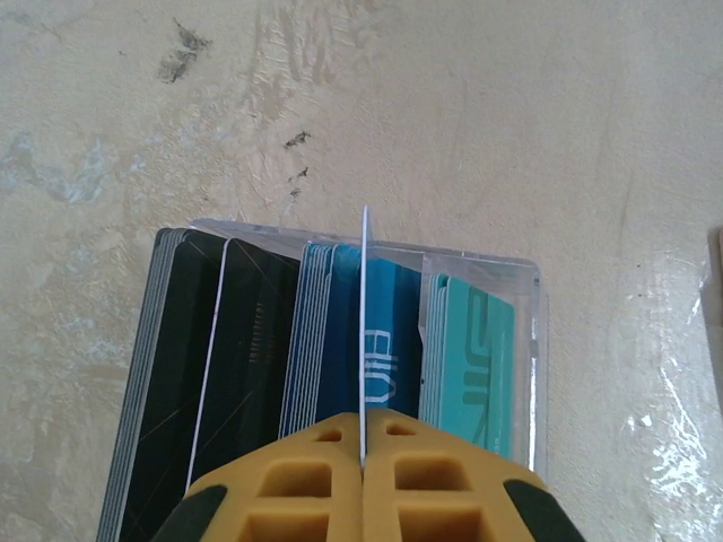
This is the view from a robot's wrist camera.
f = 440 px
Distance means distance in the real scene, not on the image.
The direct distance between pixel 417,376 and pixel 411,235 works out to 3 in.
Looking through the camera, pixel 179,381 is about 4 in away.
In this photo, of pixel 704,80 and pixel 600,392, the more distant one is pixel 704,80.
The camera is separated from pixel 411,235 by 7 in.
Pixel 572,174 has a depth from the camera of 7 in.
